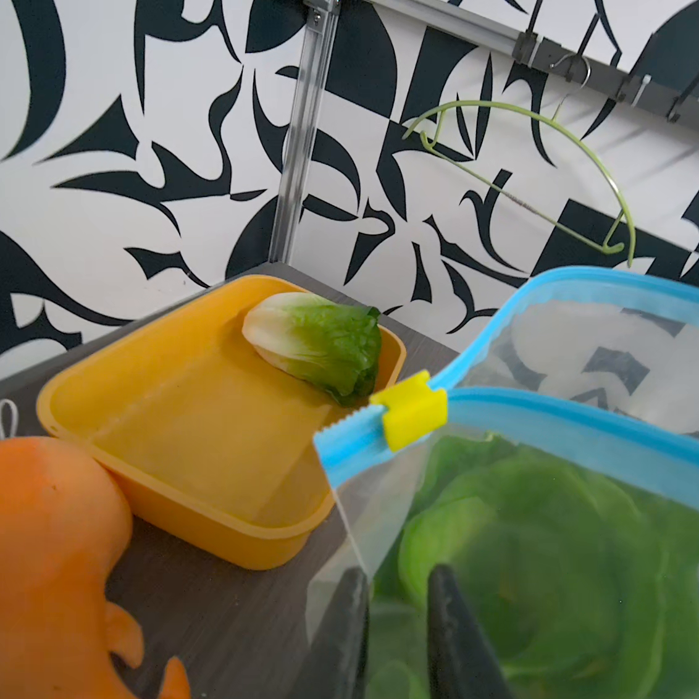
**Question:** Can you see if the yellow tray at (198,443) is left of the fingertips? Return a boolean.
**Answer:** true

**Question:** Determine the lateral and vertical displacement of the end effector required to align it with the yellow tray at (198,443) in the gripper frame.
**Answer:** 191mm left, 169mm down

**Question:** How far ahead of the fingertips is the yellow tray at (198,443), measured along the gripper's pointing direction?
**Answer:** around 266mm

